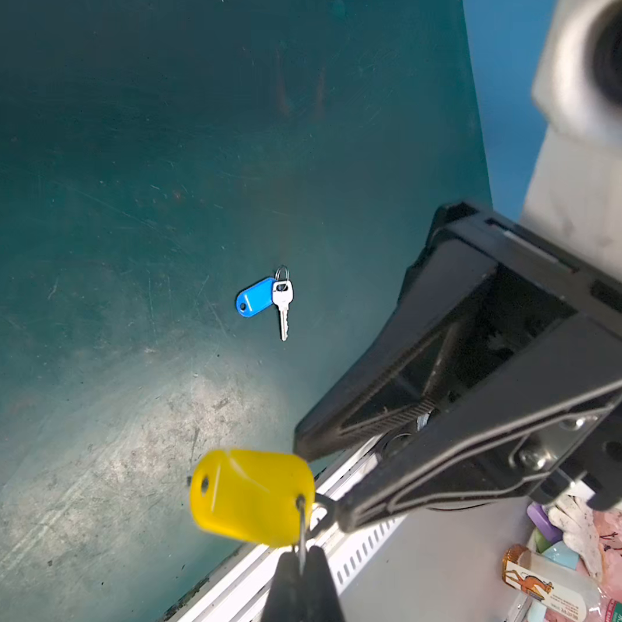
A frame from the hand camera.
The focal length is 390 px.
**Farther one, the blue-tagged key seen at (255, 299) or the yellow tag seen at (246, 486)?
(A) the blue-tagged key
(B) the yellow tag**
(A) the blue-tagged key

